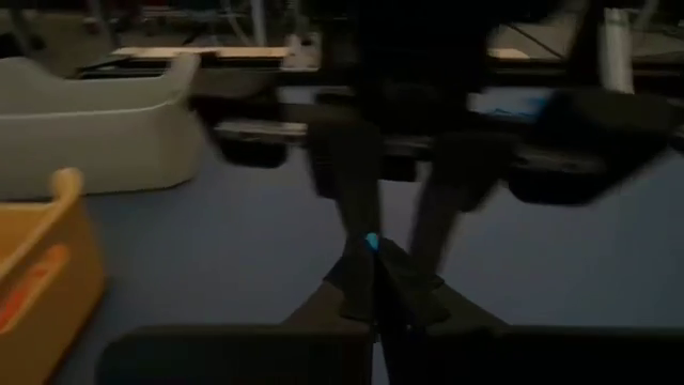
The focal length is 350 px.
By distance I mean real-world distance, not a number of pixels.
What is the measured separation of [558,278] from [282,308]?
19.6 cm

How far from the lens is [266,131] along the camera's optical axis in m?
0.152

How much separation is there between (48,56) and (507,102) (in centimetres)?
348.5

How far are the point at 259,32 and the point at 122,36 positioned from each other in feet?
4.414

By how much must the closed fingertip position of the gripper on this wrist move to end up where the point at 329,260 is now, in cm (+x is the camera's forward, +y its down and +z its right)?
(14.7, 2.9, -2.1)

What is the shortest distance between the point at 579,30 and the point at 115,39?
3322mm

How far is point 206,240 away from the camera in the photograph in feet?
0.886

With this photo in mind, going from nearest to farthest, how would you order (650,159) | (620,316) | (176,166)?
(650,159)
(620,316)
(176,166)

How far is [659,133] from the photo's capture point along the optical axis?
0.382ft

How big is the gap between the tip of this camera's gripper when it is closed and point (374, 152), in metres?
0.043

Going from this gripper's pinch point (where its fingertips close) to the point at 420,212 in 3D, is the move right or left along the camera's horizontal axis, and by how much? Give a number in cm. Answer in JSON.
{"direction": "right", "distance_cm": 1.9}

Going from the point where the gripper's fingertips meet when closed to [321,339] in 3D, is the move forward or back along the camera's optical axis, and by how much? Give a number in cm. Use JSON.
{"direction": "back", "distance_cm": 7.5}

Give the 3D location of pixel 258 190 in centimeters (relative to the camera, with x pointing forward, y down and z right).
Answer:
(31.7, -0.4, -7.9)

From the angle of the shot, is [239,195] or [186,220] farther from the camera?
[239,195]

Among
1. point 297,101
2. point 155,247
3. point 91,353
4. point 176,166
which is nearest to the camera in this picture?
point 91,353

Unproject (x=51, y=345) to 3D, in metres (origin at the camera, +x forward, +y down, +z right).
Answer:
(0.178, 0.078, -0.152)

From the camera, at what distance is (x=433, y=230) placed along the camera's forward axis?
0.129m

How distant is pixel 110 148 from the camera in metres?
0.277

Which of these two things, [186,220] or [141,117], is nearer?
[141,117]

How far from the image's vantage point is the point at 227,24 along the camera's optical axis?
9.096 feet

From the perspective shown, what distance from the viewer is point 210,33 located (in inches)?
113.68

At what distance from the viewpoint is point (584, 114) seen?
123mm

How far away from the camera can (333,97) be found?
149mm

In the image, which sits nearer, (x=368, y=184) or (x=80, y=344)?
(x=368, y=184)

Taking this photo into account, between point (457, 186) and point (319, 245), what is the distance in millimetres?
156

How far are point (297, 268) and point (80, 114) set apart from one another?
0.653 feet

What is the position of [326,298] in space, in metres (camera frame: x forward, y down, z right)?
(0.067, 0.020, -0.004)
